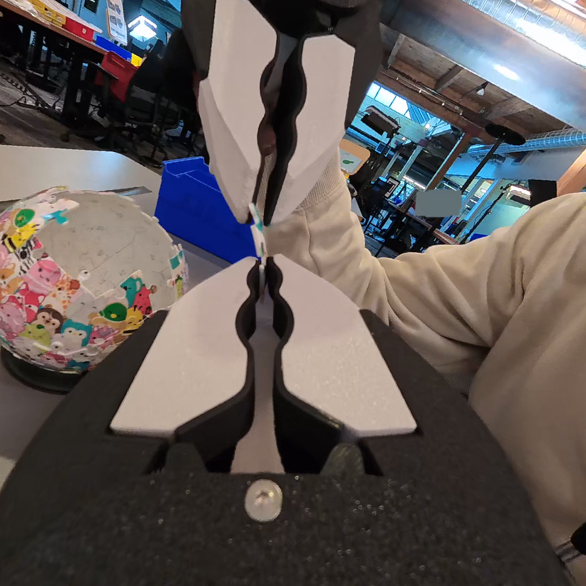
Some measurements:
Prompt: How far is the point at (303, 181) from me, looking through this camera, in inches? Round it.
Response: Around 5 in

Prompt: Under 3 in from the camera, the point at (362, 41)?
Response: No

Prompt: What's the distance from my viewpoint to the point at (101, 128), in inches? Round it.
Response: Around 110 in

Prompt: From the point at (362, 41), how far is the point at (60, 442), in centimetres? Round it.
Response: Around 19 cm

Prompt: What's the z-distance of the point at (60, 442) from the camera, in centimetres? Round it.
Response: Around 6 cm

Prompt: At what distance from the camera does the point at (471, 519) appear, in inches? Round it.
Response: Around 2 in

